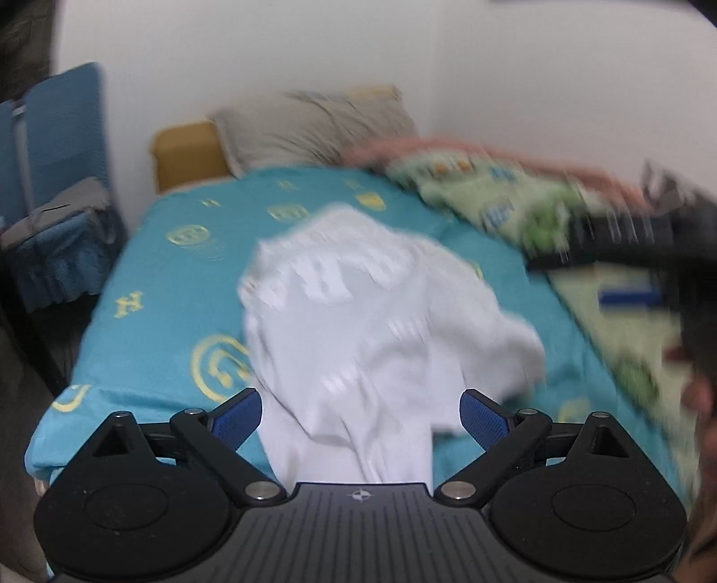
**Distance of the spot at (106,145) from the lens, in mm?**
800 mm

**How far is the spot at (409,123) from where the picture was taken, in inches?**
42.5 in

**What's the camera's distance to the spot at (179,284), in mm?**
410 mm

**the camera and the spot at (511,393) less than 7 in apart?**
No

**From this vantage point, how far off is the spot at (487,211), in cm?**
62.8 cm

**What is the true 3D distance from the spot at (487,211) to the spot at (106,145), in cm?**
122.3 cm

